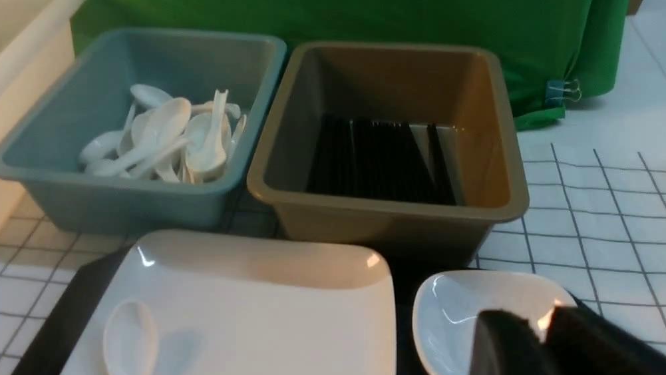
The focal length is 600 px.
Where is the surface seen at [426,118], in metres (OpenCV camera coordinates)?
(0.114, -0.085, 0.745)

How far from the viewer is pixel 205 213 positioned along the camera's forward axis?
533 mm

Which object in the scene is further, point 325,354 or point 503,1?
point 503,1

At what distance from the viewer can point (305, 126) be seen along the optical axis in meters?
0.671

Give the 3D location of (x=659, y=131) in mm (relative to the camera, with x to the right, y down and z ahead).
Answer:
(390, -67, 741)

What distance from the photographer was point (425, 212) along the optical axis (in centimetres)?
47.6

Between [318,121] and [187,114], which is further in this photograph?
[318,121]

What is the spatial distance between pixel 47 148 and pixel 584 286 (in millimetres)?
517

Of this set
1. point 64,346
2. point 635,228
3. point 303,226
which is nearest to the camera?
point 64,346

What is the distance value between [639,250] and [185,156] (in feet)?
1.454

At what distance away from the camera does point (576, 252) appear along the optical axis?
57.4cm

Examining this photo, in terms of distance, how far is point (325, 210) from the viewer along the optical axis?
1.596 feet

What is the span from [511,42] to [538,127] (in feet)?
0.361

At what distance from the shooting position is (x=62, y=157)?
60.4 cm

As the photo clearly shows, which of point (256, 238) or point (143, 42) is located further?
point (143, 42)

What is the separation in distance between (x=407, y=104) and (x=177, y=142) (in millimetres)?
284

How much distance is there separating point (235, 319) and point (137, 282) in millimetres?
95

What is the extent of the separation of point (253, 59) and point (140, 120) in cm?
15.8

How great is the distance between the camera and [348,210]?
48.2 centimetres

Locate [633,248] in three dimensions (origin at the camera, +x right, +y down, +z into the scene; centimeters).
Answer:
(28.1, 5.7, 57.7)

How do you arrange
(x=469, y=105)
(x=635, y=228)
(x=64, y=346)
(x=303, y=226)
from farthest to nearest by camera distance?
(x=469, y=105) > (x=635, y=228) > (x=303, y=226) > (x=64, y=346)

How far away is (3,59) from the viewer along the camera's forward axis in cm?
55.8

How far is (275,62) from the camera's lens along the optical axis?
2.215 feet
